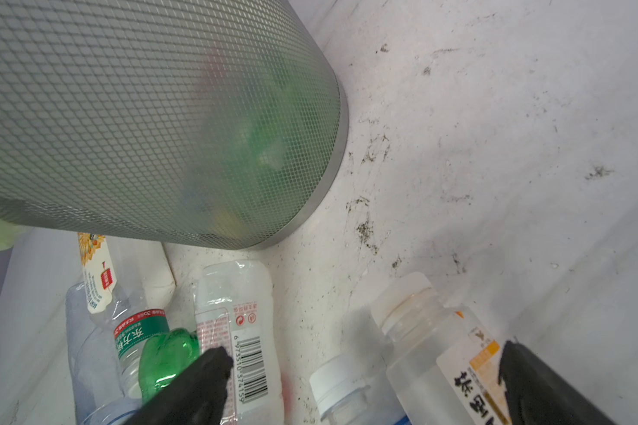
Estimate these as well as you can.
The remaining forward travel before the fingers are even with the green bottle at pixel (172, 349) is 3.4 inches.
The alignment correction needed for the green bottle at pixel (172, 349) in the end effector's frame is 5.7 inches to the left and 4.2 inches down.
